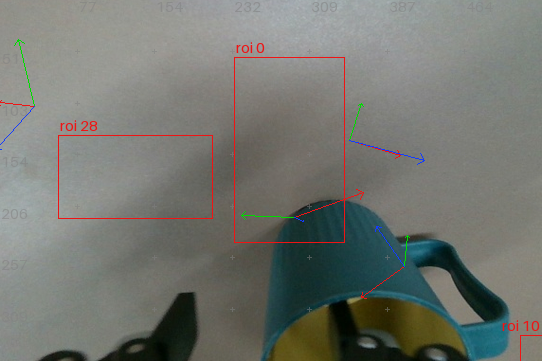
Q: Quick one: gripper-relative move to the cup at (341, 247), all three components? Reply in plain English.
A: Roughly 3.5 centimetres to the right, 2.6 centimetres up and 0.3 centimetres forward.
